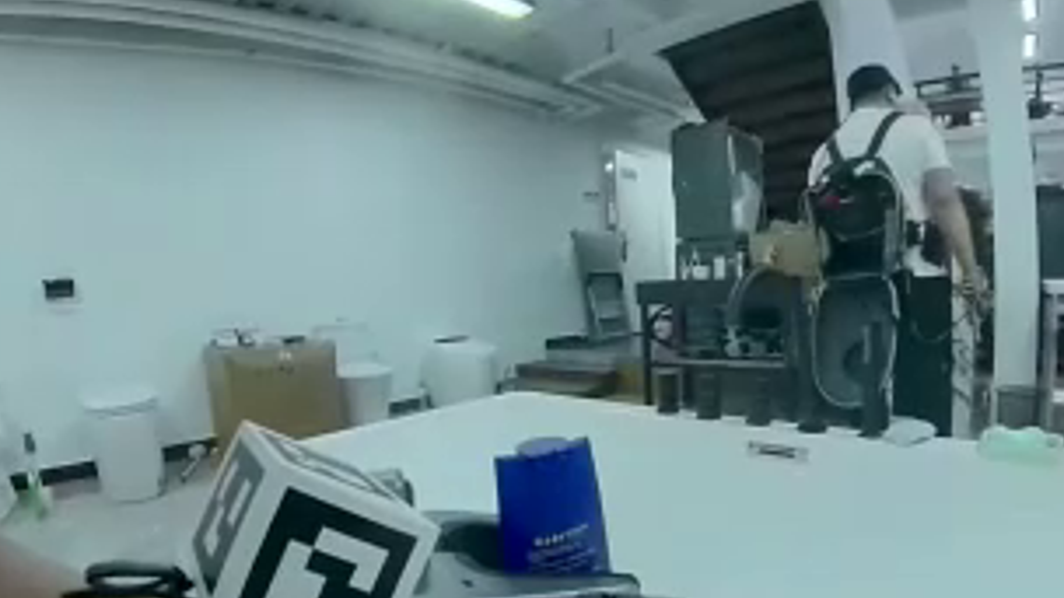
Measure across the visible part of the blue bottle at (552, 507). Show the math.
Physical span ≈ 5.2 cm
Endpoints: (500, 510), (601, 505)
Span in the image = sqrt((601 - 500)^2 + (510 - 505)^2) = 101 px
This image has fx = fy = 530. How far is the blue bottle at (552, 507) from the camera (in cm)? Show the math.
Distance from the camera = focal length * physical span / span in the image = 530 * 5.2 / 101 = 27.3 cm
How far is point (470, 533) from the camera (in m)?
0.283
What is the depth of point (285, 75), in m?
2.918
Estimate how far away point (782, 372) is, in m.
2.787
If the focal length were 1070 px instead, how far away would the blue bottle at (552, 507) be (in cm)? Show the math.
Distance from the camera = focal length * physical span / span in the image = 1070 * 5.2 / 101 = 55.1 cm
